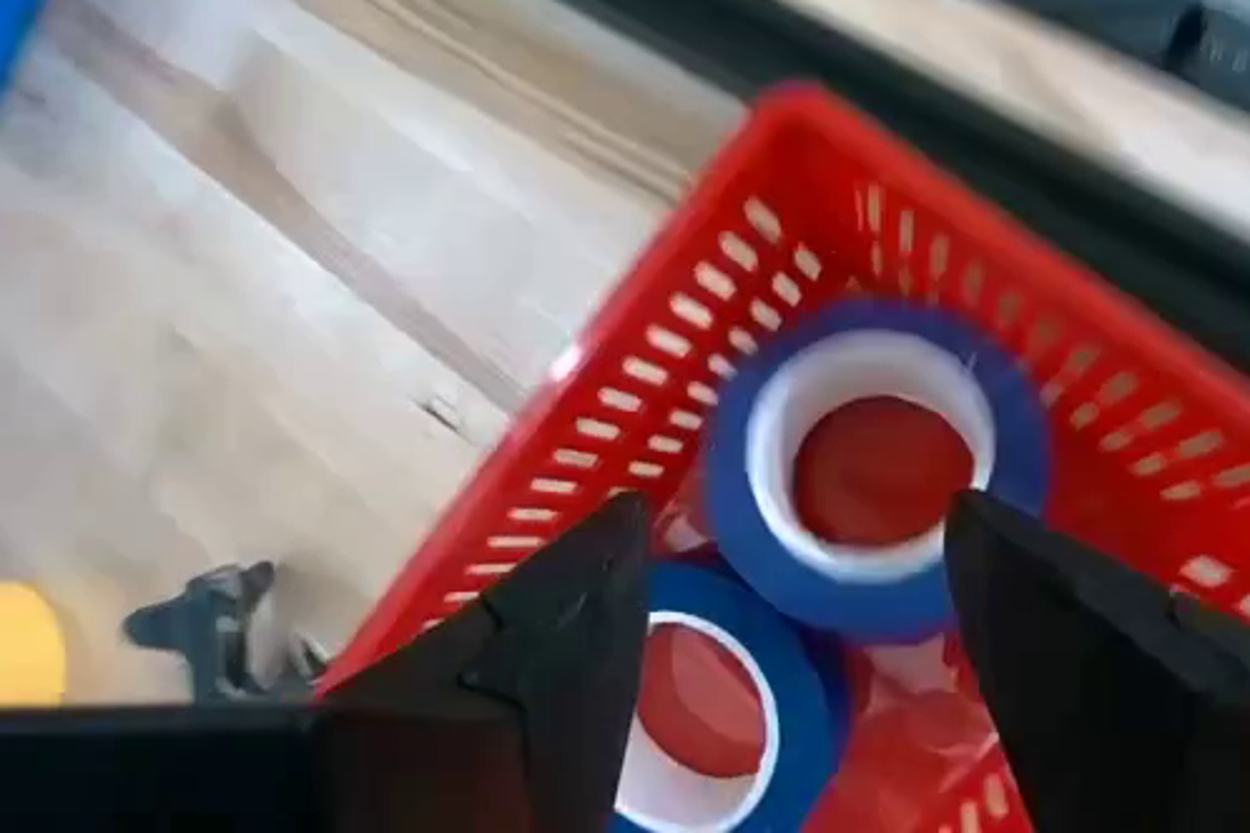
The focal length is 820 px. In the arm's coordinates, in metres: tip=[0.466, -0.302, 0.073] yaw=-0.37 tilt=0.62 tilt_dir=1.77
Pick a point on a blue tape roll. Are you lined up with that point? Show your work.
Blue tape roll: at (864, 593)
Where the gripper would land if lowered straight down: (888, 517)
Gap right in the image: about 0.001 m
Gap up in the image: about -0.013 m
Image right, in the arm's axes = (cos(yaw), sin(yaw)) = (cos(-0.37), sin(-0.37)) = (0.932, -0.362)
Image up, in the arm's axes = (-sin(yaw), cos(yaw)) = (0.362, 0.932)
Move = gap right * image right + gap up * image up = 0.001 * (0.932, -0.362) + (-0.013) * (0.362, 0.932) = (-0.004, -0.012) m
Goal = tip + move = (0.466, -0.302) + (-0.004, -0.012) = (0.462, -0.314) m
Length of the move = sqrt((-0.004)^2 + (-0.012)^2) = 0.013 m
Lined up (within 0.02 m)? 0.013 < 0.02, so yes
